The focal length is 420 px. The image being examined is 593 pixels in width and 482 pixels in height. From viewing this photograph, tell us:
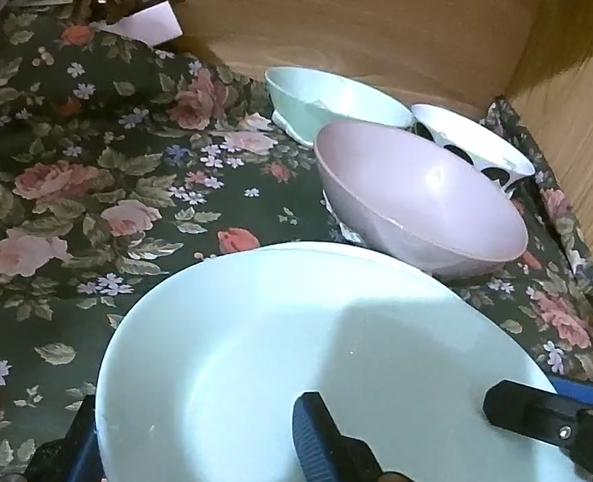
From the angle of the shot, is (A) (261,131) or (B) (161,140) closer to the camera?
(B) (161,140)

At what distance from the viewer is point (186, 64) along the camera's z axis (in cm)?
31.6

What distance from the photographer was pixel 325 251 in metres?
0.20

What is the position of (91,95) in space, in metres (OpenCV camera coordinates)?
(-0.144, -0.113, 0.271)

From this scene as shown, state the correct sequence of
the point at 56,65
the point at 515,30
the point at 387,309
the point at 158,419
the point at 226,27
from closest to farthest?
the point at 158,419, the point at 387,309, the point at 56,65, the point at 226,27, the point at 515,30

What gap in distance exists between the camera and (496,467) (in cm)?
13.5

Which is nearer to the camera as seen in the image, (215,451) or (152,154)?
(215,451)

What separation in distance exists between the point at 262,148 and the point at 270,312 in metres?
0.20

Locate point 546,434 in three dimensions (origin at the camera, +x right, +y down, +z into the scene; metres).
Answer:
(0.099, 0.066, 0.125)

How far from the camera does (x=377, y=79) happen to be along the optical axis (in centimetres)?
46.3

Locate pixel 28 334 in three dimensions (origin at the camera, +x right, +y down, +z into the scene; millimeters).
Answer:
(-125, 42, 164)

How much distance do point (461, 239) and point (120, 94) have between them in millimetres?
278

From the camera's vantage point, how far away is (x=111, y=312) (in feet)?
0.61

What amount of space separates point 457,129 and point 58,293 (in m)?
0.44

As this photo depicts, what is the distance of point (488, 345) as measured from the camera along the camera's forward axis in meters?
0.18

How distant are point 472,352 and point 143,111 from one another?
0.29 meters

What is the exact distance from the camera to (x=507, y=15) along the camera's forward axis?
0.42m

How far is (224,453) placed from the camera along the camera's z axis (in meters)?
0.12

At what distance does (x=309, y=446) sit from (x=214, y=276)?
80 mm

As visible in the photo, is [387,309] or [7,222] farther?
[7,222]

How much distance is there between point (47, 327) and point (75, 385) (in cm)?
3.7

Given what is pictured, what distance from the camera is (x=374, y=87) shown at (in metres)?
0.47

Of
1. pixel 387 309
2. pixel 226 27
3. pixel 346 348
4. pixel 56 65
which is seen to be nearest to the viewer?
pixel 346 348
